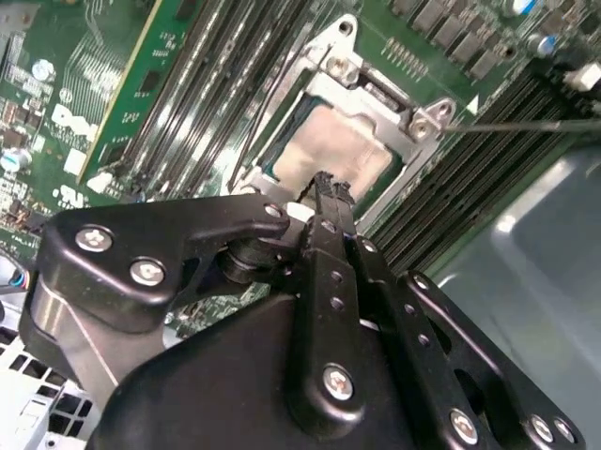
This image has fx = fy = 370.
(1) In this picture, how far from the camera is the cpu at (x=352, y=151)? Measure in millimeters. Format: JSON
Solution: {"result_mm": 165}
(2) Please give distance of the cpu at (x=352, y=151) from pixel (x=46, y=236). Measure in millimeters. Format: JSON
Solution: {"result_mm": 125}
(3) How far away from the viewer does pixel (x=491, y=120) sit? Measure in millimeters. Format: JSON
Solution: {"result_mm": 165}
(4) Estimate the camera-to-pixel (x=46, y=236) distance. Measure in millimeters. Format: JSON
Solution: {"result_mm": 66}
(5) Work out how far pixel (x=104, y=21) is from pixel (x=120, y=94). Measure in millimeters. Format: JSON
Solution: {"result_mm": 42}
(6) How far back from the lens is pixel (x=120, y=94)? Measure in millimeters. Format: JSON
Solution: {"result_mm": 126}
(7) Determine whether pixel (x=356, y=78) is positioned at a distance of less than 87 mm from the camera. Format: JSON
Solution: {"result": false}
